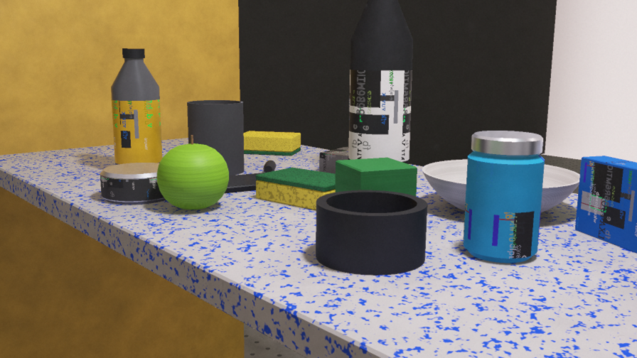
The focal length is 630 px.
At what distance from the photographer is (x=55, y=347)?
3.790ft

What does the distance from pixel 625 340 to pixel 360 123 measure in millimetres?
435

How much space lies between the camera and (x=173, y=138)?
124.9 cm

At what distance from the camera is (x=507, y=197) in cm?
50.9

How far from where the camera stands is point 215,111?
33.88 inches

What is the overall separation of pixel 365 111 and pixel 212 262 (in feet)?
1.028

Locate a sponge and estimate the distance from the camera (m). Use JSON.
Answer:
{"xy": [271, 143], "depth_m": 1.058}

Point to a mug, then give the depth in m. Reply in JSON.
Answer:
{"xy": [219, 129], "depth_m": 0.867}

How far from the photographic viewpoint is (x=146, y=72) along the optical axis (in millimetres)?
878

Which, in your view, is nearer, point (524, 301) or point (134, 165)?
point (524, 301)

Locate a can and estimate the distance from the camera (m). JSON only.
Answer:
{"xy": [131, 184], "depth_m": 0.706}

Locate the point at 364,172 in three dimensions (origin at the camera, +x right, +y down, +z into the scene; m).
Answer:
(0.044, -0.006, 0.600)

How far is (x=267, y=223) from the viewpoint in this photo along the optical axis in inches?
25.25

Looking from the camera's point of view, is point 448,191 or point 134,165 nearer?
point 448,191

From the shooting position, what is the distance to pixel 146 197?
0.714 meters

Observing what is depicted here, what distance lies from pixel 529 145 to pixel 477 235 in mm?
85

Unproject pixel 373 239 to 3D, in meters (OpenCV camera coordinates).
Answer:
(0.043, 0.047, 0.488)

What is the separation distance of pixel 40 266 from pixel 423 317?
0.897 m

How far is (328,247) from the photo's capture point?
507 millimetres

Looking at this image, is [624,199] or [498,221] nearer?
[498,221]
